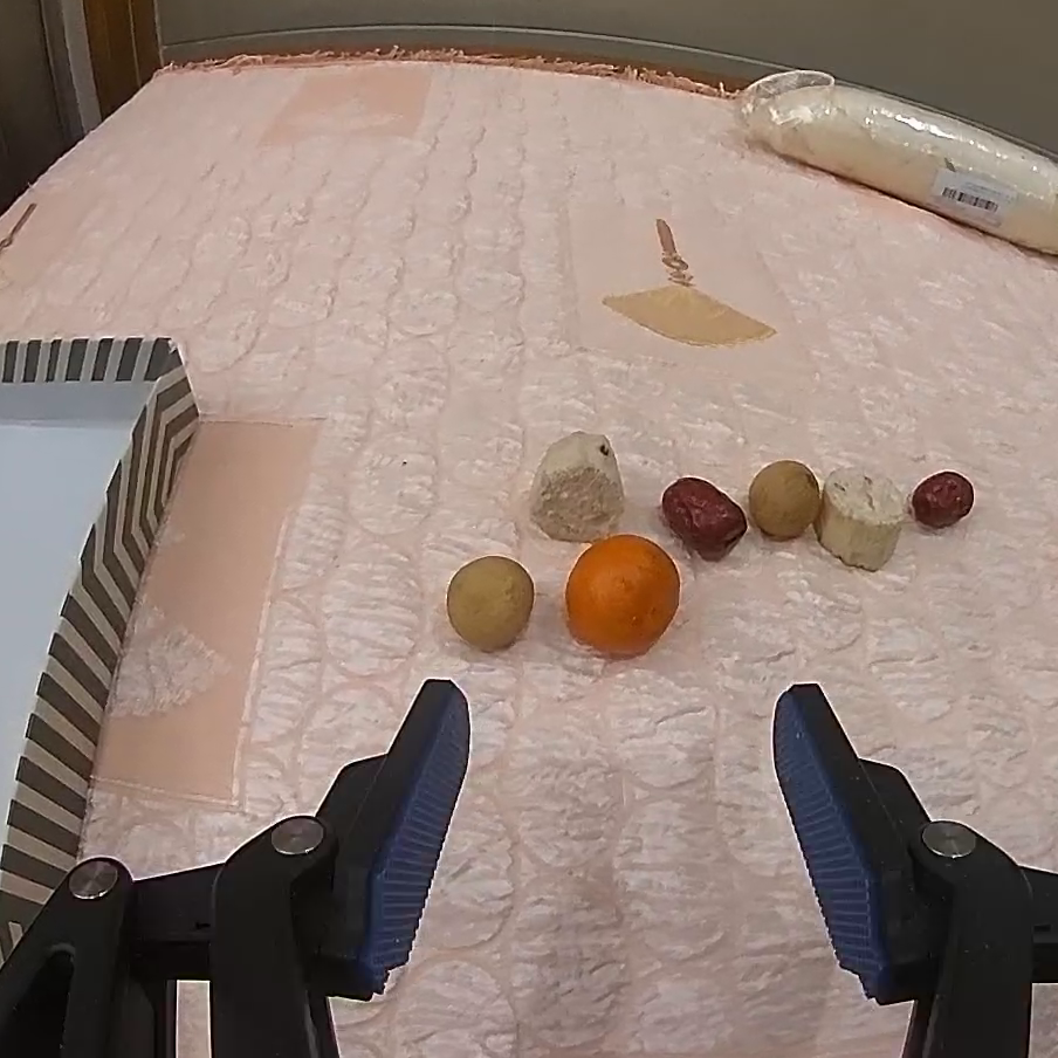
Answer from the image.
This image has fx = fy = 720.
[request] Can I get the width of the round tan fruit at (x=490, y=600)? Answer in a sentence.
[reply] The span of the round tan fruit at (x=490, y=600) from edge to edge is 0.9 in.
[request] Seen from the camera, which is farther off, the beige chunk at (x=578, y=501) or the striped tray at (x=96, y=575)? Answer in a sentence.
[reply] Between the beige chunk at (x=578, y=501) and the striped tray at (x=96, y=575), the more distant from the lens is the beige chunk.
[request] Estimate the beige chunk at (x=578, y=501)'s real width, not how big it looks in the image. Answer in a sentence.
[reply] From the image, the width of the beige chunk at (x=578, y=501) is estimated at 1.1 in.
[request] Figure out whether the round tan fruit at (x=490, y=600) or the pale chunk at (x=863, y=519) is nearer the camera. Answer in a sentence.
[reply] Of the pale chunk at (x=863, y=519) and the round tan fruit at (x=490, y=600), the camera is closer to the round tan fruit.
